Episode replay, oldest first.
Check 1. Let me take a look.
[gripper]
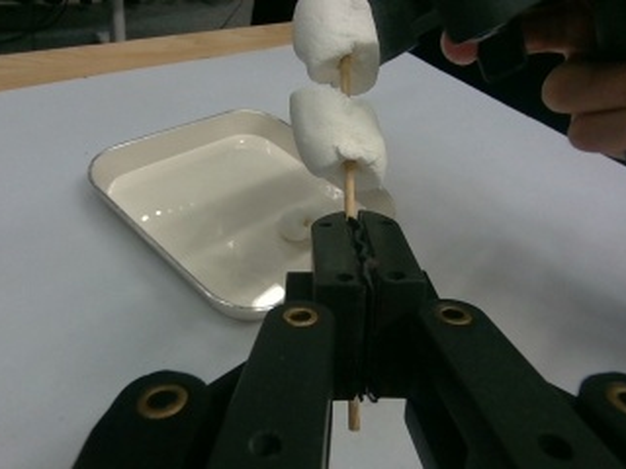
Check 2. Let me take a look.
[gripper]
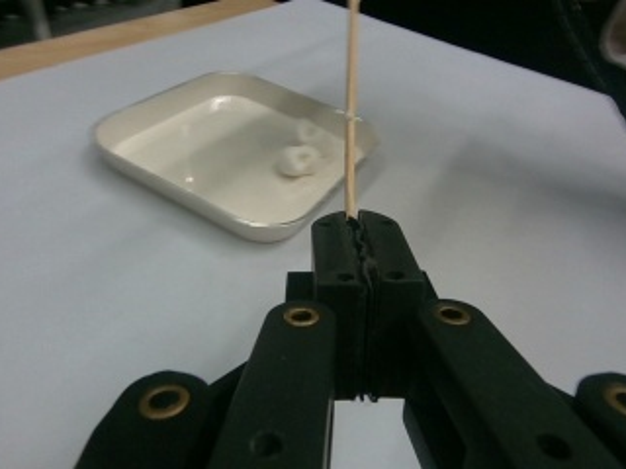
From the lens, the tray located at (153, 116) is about 29.9 centimetres away.
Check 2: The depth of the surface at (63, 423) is 15.4 centimetres.
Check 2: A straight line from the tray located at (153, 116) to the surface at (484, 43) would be 55.7 centimetres long.
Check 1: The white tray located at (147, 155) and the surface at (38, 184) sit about 6.5 centimetres from each other.
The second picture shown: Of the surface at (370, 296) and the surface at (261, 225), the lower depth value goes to the surface at (370, 296).
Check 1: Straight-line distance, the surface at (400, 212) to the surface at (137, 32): 190.2 centimetres.
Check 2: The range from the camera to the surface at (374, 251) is 8.6 centimetres.
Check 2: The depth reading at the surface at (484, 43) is 65.2 centimetres.
